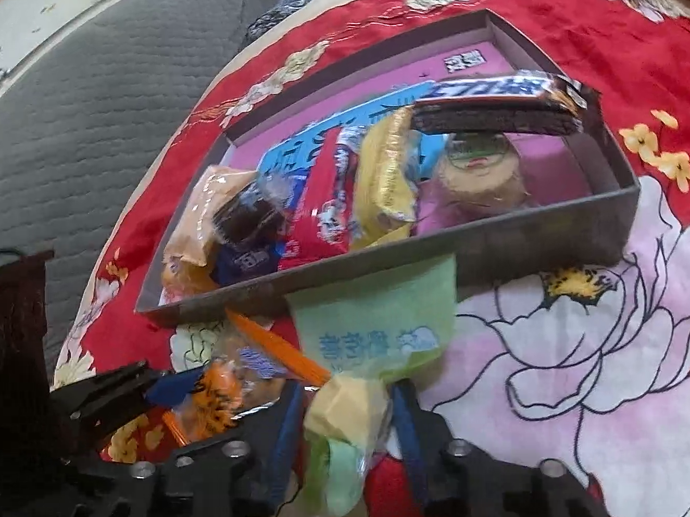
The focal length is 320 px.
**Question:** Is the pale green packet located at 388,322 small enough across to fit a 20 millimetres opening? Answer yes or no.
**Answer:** No.

